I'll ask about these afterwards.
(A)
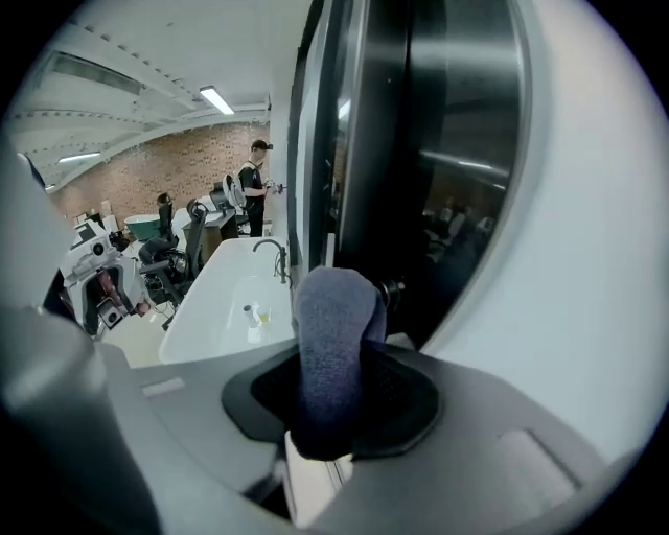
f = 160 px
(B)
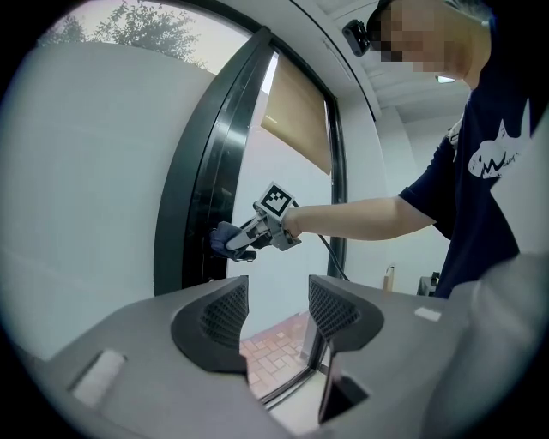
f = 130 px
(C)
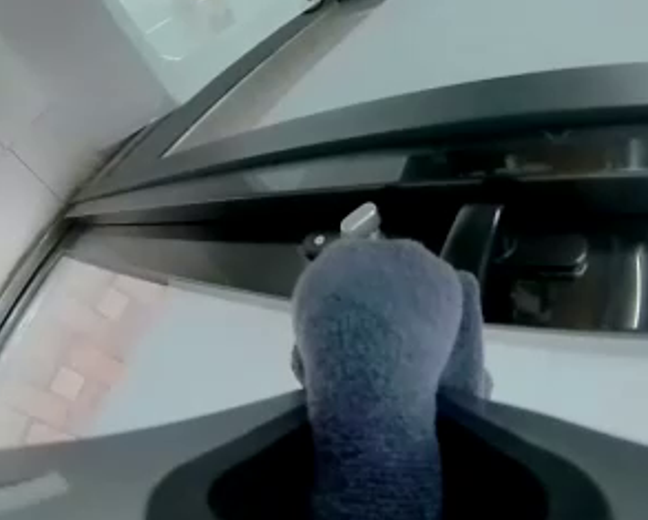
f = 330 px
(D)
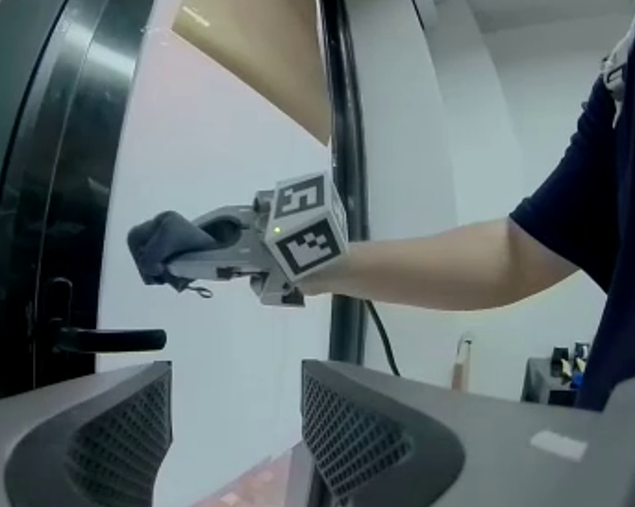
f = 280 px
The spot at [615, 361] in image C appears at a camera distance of 12.8 cm.
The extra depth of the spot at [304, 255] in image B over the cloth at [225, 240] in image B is 32.8 cm.
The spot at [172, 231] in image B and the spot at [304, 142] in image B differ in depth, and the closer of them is the spot at [172, 231] in image B.
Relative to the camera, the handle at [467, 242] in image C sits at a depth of 15.8 cm.
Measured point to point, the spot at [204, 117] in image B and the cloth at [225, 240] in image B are 32.4 cm apart.
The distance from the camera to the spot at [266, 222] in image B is 28.9 cm.
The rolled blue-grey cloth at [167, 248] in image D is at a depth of 25.2 cm.
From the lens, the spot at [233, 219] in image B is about 38.5 cm away.
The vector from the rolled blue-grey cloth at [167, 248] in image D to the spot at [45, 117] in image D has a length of 18.4 cm.
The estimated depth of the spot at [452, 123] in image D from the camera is 130.5 cm.
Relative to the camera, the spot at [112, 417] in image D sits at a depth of 5.1 cm.
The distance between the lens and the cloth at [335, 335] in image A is 7.8 cm.
